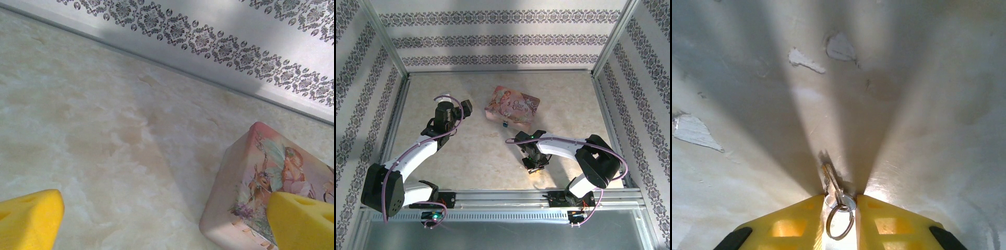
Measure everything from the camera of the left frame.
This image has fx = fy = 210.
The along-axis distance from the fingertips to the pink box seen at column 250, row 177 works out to 130 millimetres.
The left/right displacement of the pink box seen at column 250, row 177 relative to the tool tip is 105 millimetres right.
